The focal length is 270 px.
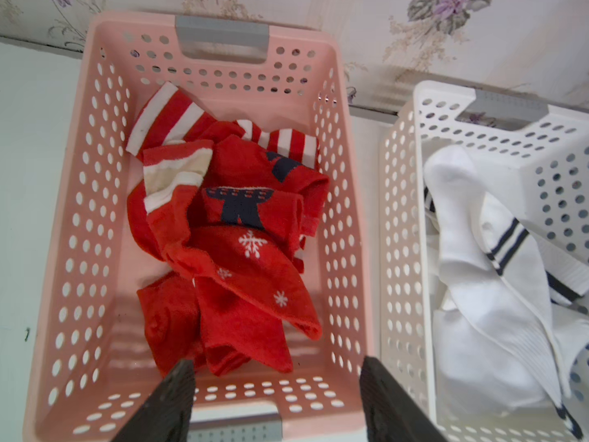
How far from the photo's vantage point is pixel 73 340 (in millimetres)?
182

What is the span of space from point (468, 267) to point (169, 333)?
266 mm

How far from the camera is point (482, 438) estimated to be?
0.737 ft

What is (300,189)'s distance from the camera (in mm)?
242

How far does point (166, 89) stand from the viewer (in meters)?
0.272

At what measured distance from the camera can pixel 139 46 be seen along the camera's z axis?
23.7 cm

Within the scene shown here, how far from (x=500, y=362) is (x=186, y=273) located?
271mm

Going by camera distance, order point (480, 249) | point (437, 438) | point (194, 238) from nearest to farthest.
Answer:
point (437, 438) < point (194, 238) < point (480, 249)

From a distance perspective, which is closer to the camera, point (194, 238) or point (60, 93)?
point (194, 238)

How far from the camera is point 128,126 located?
265 millimetres

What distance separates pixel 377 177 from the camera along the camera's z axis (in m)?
0.321

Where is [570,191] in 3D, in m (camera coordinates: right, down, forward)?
(0.296, -0.030, 0.313)

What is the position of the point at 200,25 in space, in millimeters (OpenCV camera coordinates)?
(-81, -156, 228)

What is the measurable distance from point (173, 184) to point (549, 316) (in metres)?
0.339

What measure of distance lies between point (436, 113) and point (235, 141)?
20.7cm

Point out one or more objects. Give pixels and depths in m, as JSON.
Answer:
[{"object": "pink basket", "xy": [49, 273], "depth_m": 0.163}]

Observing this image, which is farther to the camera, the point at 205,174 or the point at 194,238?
the point at 205,174

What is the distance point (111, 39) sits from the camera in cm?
22.5
